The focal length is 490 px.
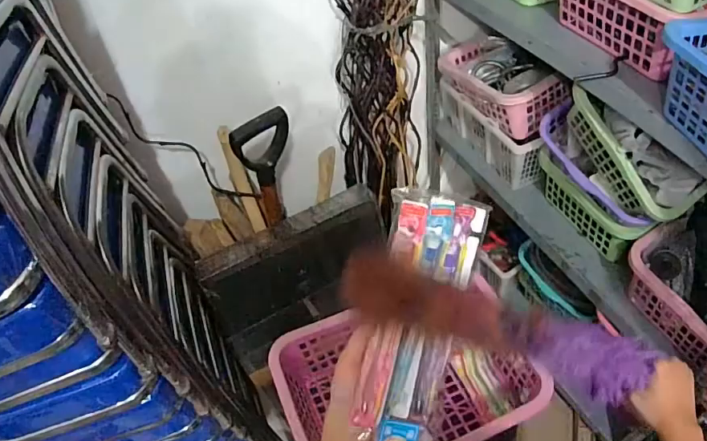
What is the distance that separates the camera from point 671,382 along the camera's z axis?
42.6cm

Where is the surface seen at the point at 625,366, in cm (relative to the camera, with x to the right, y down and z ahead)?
(28.1, 16.1, 44.6)

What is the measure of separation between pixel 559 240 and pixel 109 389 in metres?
0.923

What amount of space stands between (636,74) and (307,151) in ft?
2.744

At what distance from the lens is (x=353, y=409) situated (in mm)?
440

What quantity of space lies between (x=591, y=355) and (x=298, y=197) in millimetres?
1026

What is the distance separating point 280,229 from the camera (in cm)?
111.1

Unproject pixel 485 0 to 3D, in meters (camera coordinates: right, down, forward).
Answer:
(0.268, -0.464, 0.934)

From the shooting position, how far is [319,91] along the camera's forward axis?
1147mm

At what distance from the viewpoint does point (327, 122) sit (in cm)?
122.9

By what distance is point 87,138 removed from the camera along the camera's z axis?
0.673 m

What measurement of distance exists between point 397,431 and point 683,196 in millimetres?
651

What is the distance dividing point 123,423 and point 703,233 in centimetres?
108.4

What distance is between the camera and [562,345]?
43.8cm

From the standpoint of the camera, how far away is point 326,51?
107.9 cm

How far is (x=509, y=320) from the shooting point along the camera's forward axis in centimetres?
44.0

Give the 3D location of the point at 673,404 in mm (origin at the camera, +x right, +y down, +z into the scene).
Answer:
(329, 207, 416)
